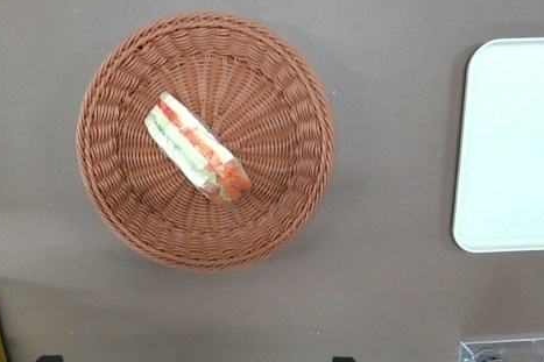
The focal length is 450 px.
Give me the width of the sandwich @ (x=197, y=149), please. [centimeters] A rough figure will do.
5 cm
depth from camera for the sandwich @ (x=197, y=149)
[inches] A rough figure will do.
18 in
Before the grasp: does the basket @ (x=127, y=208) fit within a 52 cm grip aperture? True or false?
True
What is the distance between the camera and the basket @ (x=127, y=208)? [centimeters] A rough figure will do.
55 cm
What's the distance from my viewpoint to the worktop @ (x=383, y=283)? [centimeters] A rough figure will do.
62 cm
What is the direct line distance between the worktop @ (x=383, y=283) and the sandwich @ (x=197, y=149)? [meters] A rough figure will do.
0.33 m
